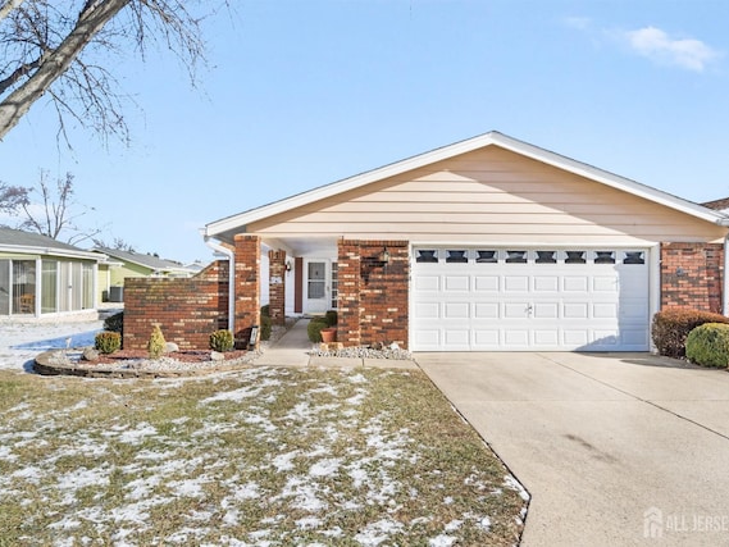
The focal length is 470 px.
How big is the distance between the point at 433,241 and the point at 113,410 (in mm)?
6540

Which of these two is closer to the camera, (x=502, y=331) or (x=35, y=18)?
(x=35, y=18)

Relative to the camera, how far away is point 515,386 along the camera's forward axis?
711cm

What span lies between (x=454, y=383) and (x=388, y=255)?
3.36 meters

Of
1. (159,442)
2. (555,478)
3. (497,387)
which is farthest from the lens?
(497,387)

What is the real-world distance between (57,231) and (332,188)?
42.0 meters

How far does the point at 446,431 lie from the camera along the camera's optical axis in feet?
16.4

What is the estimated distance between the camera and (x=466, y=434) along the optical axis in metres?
4.88

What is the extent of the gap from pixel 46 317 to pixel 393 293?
15178mm

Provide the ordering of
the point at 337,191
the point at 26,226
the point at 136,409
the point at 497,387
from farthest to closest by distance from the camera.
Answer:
the point at 26,226, the point at 337,191, the point at 497,387, the point at 136,409

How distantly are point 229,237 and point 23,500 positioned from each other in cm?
807

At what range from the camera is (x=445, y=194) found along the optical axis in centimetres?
991

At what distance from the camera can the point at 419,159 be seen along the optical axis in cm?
964

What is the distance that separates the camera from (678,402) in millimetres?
6195

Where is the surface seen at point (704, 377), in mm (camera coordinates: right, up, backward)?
(5598, -1709, -7740)

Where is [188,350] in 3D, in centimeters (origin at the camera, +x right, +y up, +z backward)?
(-361, -158, -975)

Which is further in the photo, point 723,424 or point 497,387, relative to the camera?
point 497,387

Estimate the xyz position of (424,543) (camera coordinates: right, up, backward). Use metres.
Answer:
(0.37, -1.64, -2.87)

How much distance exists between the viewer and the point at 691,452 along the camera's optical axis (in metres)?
4.40

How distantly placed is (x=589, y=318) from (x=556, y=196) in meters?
2.73

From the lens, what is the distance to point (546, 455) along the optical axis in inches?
171

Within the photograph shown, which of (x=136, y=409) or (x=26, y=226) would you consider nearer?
(x=136, y=409)

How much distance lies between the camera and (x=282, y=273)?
14165 millimetres
